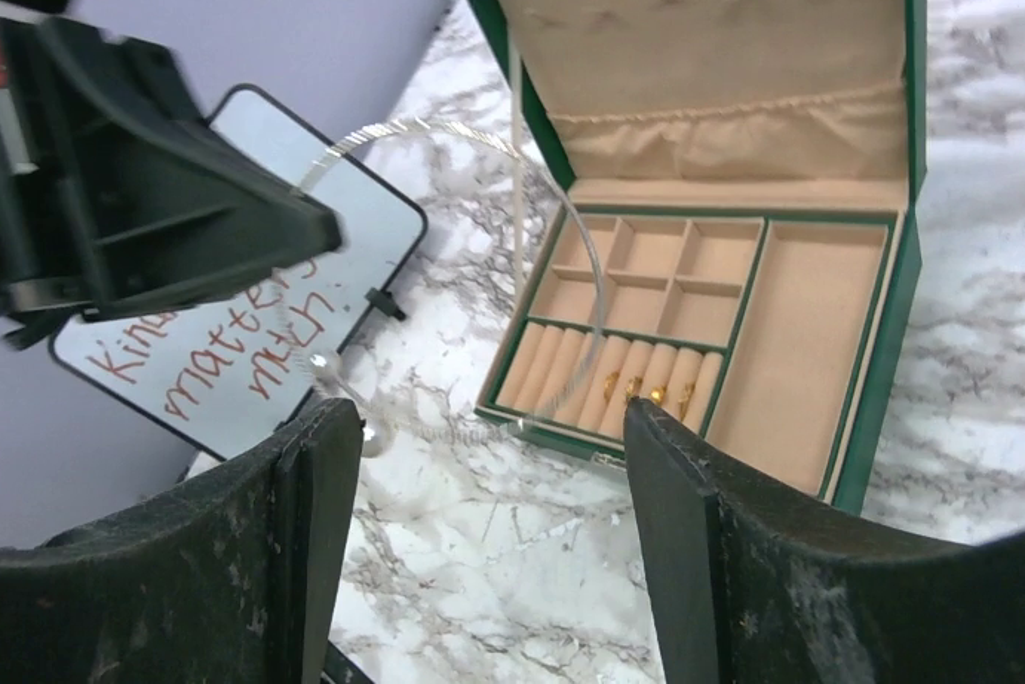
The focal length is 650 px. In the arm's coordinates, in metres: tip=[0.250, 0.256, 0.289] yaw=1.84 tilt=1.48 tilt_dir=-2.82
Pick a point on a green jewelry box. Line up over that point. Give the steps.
Green jewelry box: at (724, 86)
Spot straight below the gripper: (773, 608)
Offset right in the image ≈ 0.061 m (as if seen from straight overhead; perspective puts the point's pixel left of the landing spot)
Offset up in the image ≈ 0.246 m
Image right, in the arm's axes = (cos(yaw), sin(yaw)) = (cos(1.84), sin(1.84)) = (-0.266, 0.964)
Image up, in the arm's axes = (-sin(yaw), cos(yaw)) = (-0.964, -0.266)
Move = offset right · image right + offset up · image up = 0.061 · (-0.266, 0.964) + 0.246 · (-0.964, -0.266) = (-0.253, -0.007) m
Goal = tip + move = (0.250, 0.256) + (-0.253, -0.007) = (-0.003, 0.249) m
Length of the move = √((-0.253)² + (-0.007)²) = 0.253 m
Already lined up (within 0.02 m)? 0.253 ≥ 0.02, so no
